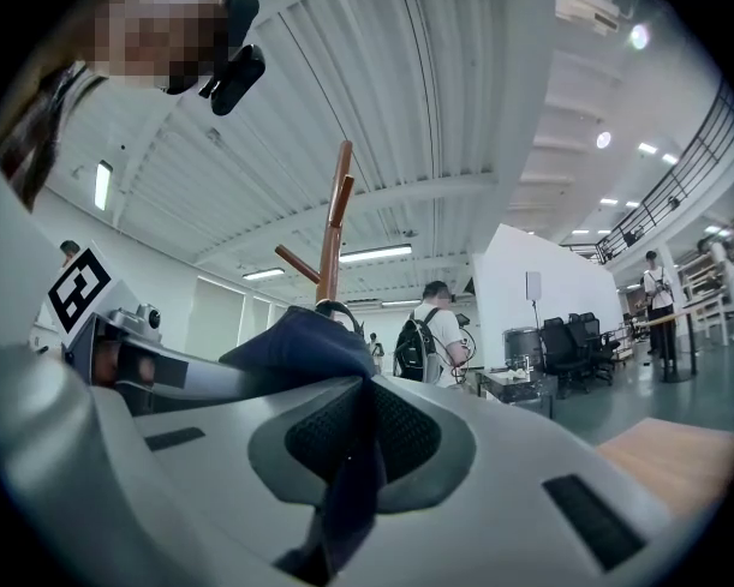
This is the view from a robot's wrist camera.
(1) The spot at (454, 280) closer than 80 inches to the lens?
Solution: no
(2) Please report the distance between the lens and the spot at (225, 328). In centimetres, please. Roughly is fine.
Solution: Roughly 417 centimetres.
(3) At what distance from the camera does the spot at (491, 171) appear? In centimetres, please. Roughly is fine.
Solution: It's roughly 152 centimetres from the lens.
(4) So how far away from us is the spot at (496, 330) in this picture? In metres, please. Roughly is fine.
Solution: Estimated at 2.66 metres.
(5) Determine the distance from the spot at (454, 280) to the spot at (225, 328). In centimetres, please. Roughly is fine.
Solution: approx 640 centimetres
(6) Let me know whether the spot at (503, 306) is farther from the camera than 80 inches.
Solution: yes
